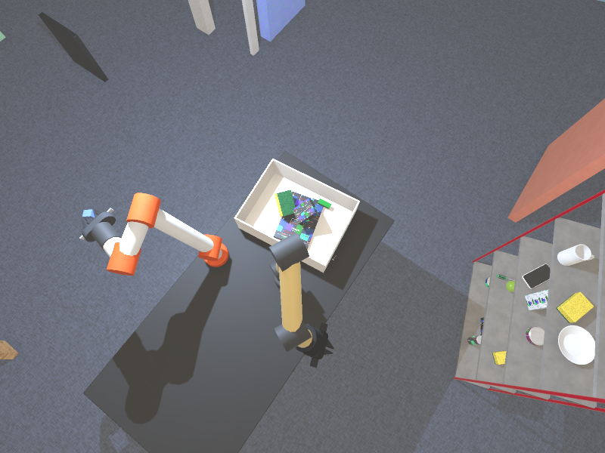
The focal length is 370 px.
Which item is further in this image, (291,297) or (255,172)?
(255,172)

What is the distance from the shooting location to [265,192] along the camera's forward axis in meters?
1.604

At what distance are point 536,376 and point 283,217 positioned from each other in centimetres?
138.8

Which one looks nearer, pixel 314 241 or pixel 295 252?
pixel 295 252

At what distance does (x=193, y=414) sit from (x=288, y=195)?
886mm

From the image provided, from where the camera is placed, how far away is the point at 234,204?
8.549 feet

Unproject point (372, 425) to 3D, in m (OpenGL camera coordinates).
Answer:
(0.408, -1.162, -2.156)

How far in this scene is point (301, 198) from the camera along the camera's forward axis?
61.97 inches

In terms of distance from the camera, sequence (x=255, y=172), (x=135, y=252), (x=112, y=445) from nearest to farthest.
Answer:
1. (x=135, y=252)
2. (x=112, y=445)
3. (x=255, y=172)

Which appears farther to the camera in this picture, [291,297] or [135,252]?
[135,252]

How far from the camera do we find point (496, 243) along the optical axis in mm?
2524

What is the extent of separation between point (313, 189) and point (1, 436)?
7.581 ft

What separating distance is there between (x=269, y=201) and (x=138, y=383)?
2.808 feet

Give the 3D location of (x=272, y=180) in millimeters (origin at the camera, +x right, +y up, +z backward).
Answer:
(-131, 201, -1621)

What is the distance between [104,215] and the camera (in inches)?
45.11

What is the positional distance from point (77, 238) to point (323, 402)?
1.942 m

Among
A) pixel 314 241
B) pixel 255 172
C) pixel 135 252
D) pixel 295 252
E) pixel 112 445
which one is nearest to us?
pixel 295 252

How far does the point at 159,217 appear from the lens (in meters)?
1.106

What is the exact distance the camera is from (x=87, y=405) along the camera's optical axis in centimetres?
218.1

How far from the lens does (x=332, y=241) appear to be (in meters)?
1.532

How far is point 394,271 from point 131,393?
1.690 metres

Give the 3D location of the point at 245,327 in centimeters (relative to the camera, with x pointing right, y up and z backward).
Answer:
(-21.9, -38.8, -142.0)

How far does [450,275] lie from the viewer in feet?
8.033
